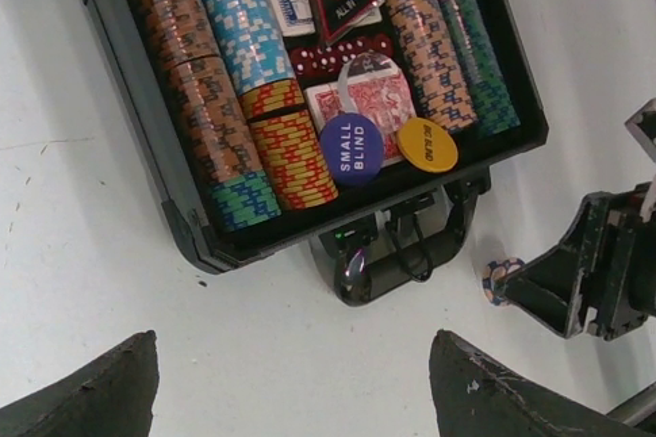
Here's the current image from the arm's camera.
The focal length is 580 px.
1. sideways move needed to align with the purple disc at 352,148 (centimeters)?
right: 3.8 centimeters
2. distance left right from fingers to the yellow disc at 426,145 (centimeters)?
right: 9.3 centimeters
3. Give the depth of the purple disc at 352,148 relative to the camera. Give it in centimeters.
~38.0 centimeters
